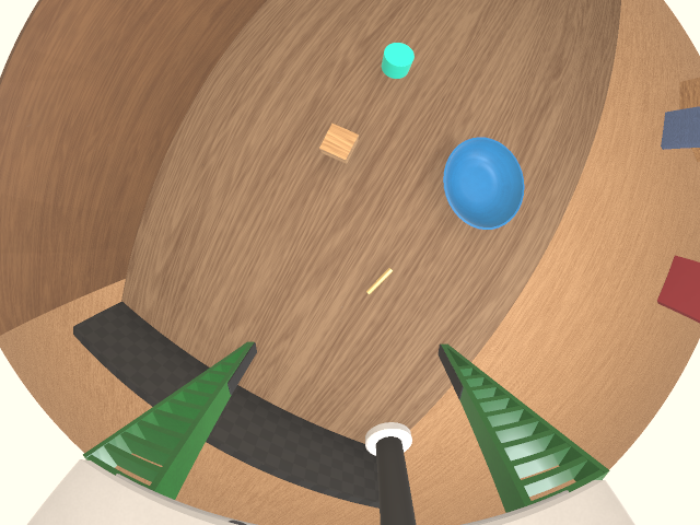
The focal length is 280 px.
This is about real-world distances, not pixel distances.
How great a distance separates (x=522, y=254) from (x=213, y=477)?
2.56 m

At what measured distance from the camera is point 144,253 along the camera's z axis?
39.0cm

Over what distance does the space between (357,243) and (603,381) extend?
2.38 metres

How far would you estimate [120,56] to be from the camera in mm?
196

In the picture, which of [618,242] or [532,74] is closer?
[532,74]

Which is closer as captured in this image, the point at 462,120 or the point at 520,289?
the point at 462,120

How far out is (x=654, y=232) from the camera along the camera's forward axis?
109.9 cm

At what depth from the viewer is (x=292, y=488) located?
1553mm

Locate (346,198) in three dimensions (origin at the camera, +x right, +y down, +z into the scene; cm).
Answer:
(-0.5, -8.7, 36.9)

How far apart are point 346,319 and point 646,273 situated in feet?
7.58

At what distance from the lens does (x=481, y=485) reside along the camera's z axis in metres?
1.56

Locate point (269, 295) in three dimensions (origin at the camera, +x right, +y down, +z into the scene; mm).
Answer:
(-121, 50, 400)

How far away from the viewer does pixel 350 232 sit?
37.9 centimetres

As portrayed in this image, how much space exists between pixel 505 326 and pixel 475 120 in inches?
48.01

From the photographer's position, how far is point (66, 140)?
0.19 m

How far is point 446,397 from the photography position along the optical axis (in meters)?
1.33

